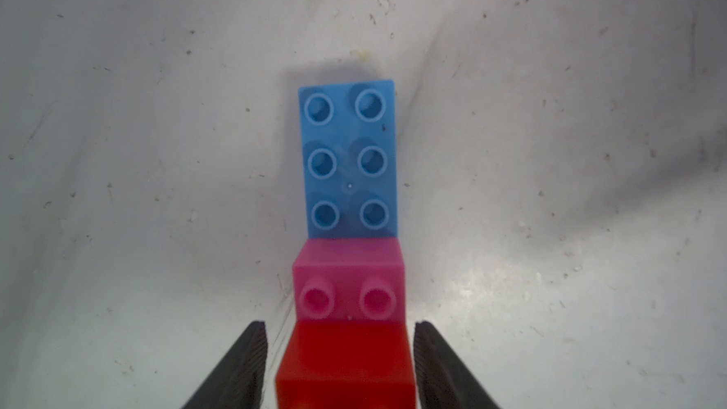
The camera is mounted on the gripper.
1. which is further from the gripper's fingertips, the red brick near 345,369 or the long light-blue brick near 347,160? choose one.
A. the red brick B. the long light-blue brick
B
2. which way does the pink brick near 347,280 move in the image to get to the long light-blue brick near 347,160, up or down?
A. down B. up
B
